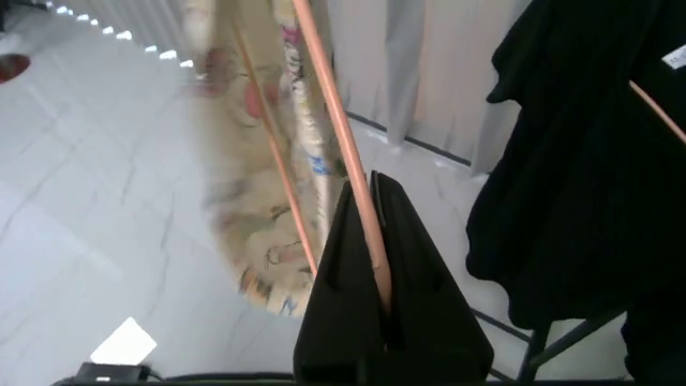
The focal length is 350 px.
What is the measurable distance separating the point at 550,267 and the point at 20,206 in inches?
80.41

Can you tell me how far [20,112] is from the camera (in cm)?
199.7

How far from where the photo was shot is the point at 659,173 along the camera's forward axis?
1.186 ft

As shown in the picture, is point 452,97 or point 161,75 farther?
point 161,75

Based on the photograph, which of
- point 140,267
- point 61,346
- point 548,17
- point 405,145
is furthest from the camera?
point 405,145

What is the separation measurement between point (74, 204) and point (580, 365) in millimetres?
2035

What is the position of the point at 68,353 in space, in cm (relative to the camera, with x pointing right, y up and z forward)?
(-89.6, -52.5, 112.5)

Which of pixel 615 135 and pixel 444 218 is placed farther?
pixel 444 218

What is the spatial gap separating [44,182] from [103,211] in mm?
419

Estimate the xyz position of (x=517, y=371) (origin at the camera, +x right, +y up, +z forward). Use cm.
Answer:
(52.9, -53.0, 102.2)

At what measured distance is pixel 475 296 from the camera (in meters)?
1.168

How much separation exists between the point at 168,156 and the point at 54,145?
0.672 metres

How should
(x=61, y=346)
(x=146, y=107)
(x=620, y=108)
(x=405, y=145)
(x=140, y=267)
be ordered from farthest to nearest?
(x=146, y=107) > (x=405, y=145) > (x=140, y=267) > (x=61, y=346) > (x=620, y=108)

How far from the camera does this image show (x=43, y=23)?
8.771ft

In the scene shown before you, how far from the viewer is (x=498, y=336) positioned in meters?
1.085

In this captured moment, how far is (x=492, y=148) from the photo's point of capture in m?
1.362

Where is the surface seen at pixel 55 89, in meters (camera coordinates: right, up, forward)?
(-1.760, 0.645, 2.110)

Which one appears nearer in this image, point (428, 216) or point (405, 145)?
point (428, 216)

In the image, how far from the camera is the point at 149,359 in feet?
3.630

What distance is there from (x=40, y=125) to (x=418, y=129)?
6.753ft

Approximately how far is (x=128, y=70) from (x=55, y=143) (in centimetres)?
65.8

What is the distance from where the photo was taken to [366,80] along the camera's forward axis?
1567 mm

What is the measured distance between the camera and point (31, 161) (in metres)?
1.732
